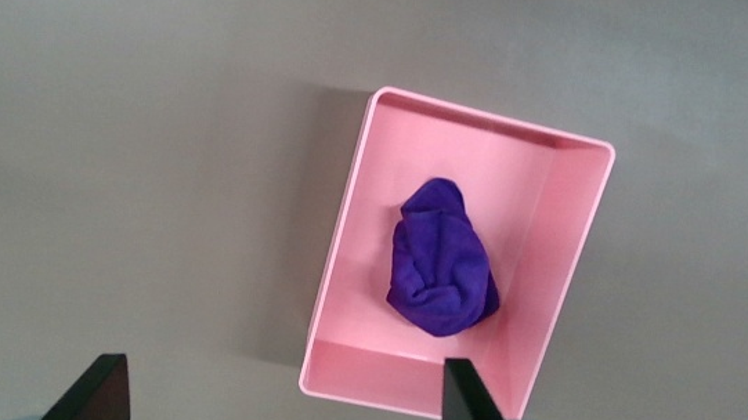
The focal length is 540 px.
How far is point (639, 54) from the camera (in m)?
0.593
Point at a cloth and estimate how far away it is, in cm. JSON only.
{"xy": [440, 263], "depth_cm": 58.3}
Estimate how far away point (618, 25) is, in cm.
58.6
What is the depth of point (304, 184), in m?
0.607
